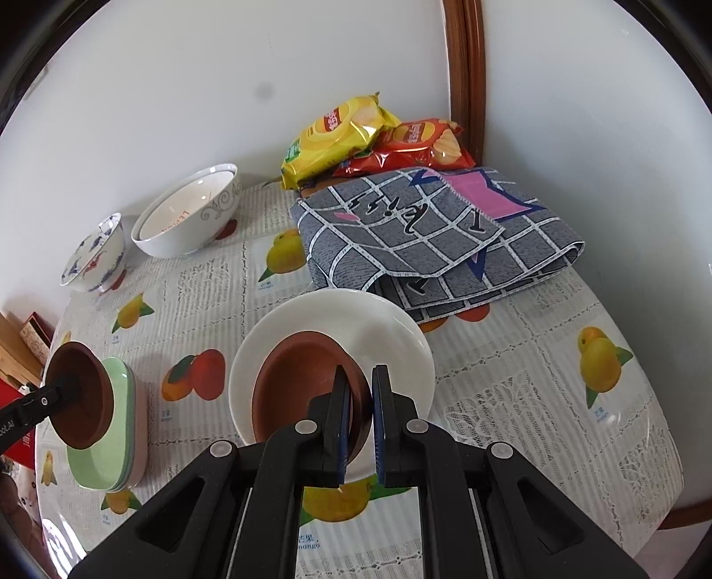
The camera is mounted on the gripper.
> what depth is point <344, 110> at
A: 1278 mm B: 318 mm C: 638 mm
B
> what depth is point <252, 458> at
A: 117 mm B: 66 mm C: 37 mm
B
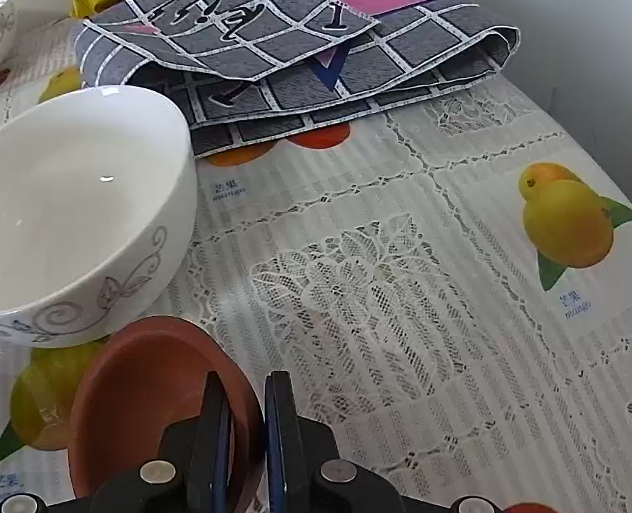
> what depth is point <40, 19> at
A: 422 mm B: 916 mm
A
> what depth is point <283, 147> at
A: 688 mm B: 334 mm C: 479 mm D: 232 mm
D
